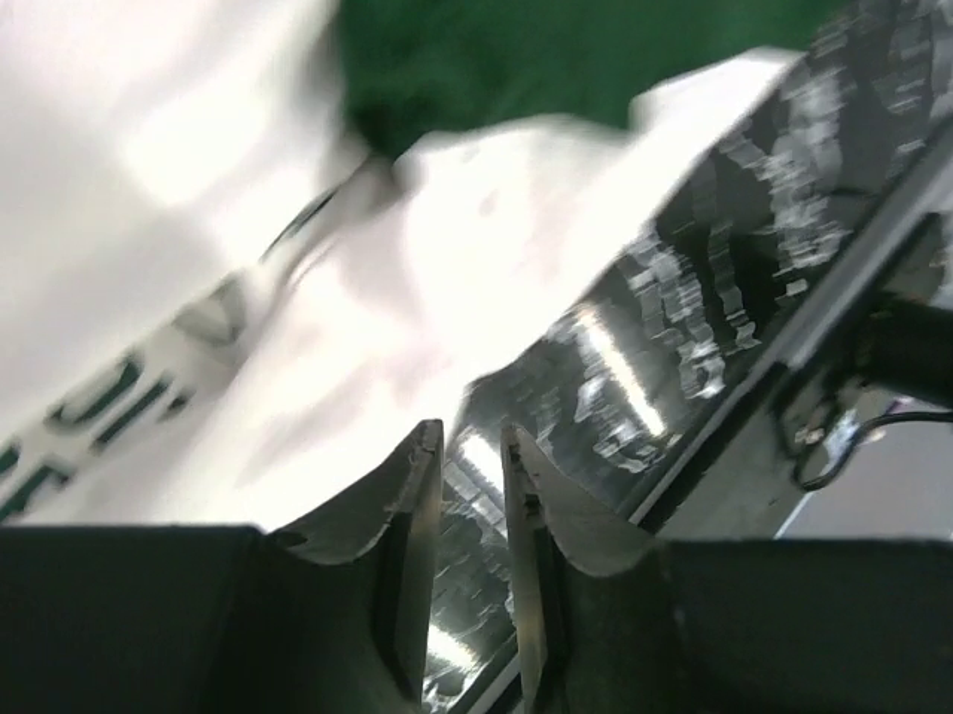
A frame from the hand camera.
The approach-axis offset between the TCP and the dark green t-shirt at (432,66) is 0.094 meters.
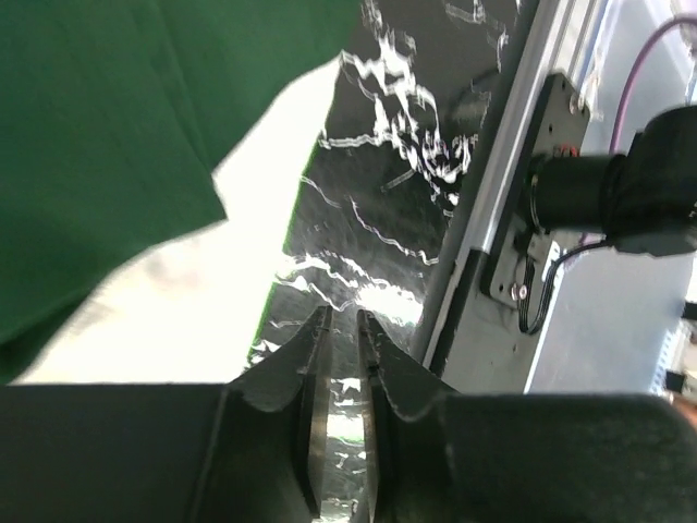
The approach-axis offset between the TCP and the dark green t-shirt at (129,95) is 0.077 meters.
